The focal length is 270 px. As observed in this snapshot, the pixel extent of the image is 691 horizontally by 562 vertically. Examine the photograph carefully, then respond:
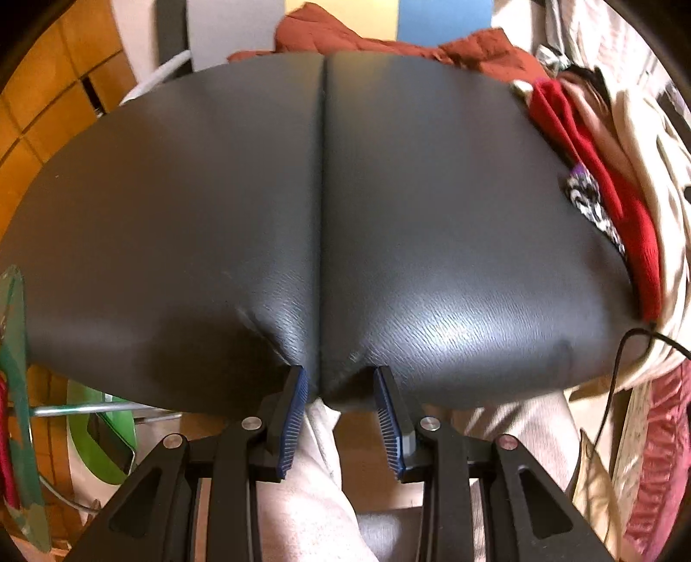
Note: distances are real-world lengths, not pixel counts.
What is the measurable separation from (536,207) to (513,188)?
27mm

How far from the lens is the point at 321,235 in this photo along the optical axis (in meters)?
0.157

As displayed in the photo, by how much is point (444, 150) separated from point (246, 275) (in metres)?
0.184

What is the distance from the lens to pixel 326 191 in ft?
0.547

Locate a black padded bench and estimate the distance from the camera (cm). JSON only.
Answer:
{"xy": [432, 194], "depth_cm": 16.5}

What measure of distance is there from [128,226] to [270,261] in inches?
4.88

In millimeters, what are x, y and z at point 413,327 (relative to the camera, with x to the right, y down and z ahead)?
(38, 15, 134)

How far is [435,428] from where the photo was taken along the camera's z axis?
0.236 feet

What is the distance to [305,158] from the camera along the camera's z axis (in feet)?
0.562

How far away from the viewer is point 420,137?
18.8cm

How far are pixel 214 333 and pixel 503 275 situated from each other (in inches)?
6.92

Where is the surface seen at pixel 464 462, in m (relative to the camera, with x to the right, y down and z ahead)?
(0.034, 0.045, 0.056)

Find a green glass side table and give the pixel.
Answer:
(17,389)

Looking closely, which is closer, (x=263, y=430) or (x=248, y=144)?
(x=263, y=430)

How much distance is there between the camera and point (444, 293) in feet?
0.460

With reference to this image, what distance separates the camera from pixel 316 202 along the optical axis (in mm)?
163

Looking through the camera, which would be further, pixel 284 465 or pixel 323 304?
pixel 323 304

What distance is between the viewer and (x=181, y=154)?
16.7cm

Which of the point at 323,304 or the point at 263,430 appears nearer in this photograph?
the point at 263,430

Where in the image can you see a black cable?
[617, 363]
